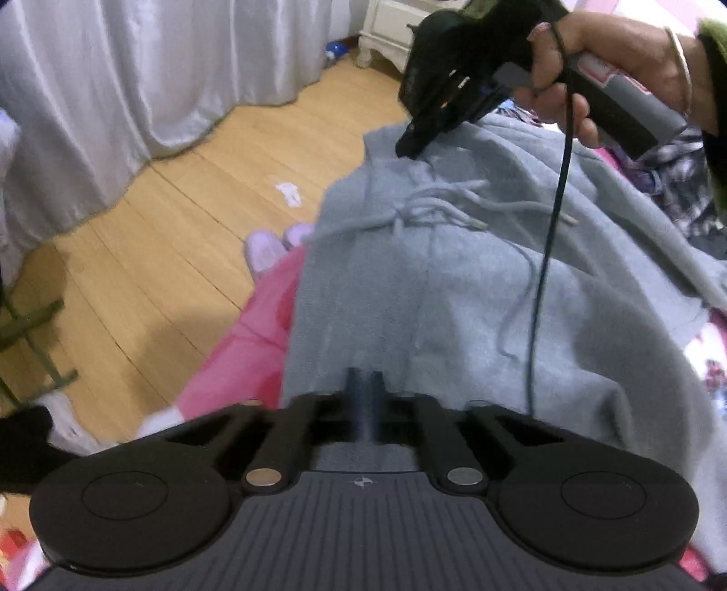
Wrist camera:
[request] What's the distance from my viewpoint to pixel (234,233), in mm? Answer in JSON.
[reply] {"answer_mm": 712}
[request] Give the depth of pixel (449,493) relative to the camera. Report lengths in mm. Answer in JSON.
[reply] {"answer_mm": 57}
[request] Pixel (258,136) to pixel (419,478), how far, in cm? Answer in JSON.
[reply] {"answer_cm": 98.5}
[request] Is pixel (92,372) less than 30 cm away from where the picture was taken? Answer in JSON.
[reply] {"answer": false}
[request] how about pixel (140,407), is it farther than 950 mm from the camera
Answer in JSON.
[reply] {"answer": false}
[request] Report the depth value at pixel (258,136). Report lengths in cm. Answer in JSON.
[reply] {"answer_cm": 85.4}
